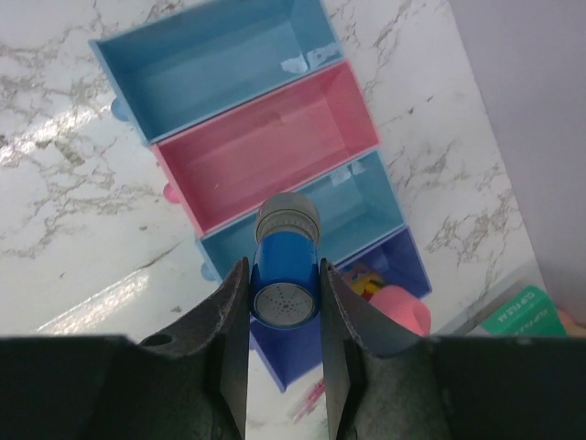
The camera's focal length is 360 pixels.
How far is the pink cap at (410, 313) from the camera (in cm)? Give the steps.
Real size ≈ 4.5 cm
Endpoints: (379, 290), (429, 327)
Apparent size = √((429 - 379)² + (327 - 290)²) = 62 px
Depth = focal length · real size / apparent size = 360 · 4.5 / 62 = 26.1 cm
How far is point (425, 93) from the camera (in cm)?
38.4
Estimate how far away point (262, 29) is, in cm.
32.5
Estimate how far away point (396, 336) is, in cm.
7.4
